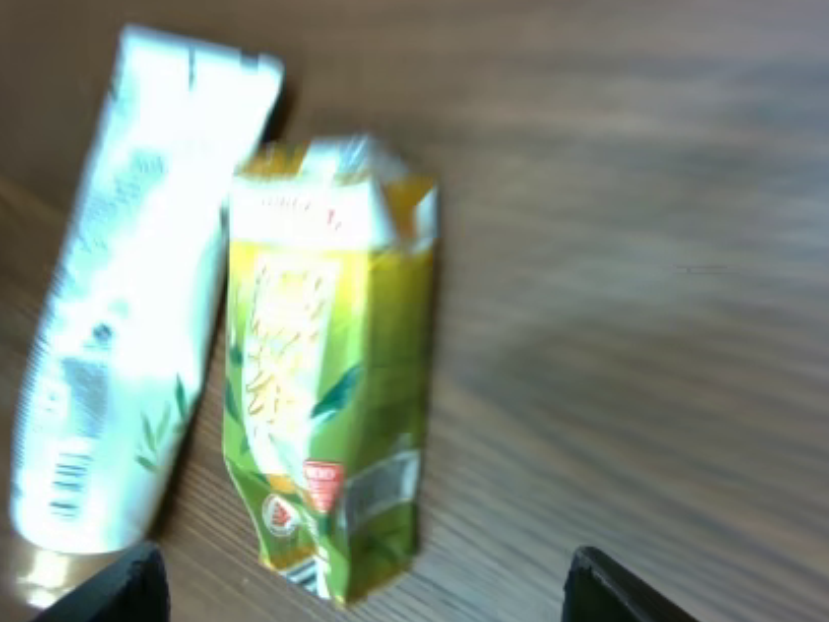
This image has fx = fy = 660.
Input: If the photo were mistakenly rotated 180 degrees and then flipped top-to-bottom, which side of centre would the barcode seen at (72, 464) be on, left or right?
Output: Right
Input: If a conveyor moved the barcode sideways until it reached the gripper, would it carry the barcode right or left in the camera image?
Output: Right
